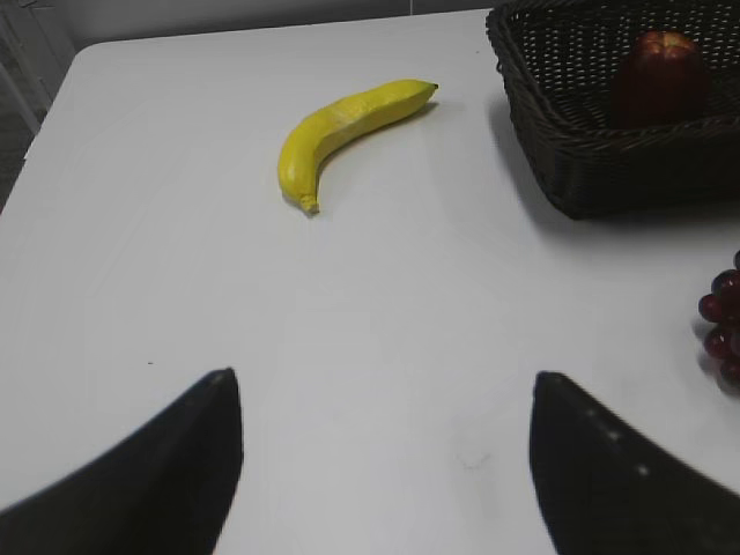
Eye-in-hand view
[request] Judging by depth only, is the spot at pixel <466, 74> nearer to the viewer than the apple at pixel <658, 75>?
[reply] No.
[request] What depth does the camera see the spot at pixel <528, 141> at?
[reply] Roughly 17.3 inches.
[request] is the spot at pixel <519, 244> nearer to camera compared to the basket at pixel <556, 140>
[reply] No.
[request] Need depth of the spot at pixel <252, 106> from the camera.
[reply] Roughly 21.9 inches.
[request] Along the viewing direction, how far away is the spot at pixel <475, 394>?
[reply] Roughly 14.4 inches.
[request] At what distance from the camera does the spot at pixel <78, 304> appear?
[reply] Roughly 16.3 inches.
[request] what is distance between the spot at pixel <519, 244> and the apple at pixel <658, 75>
[reply] Roughly 6.7 inches.
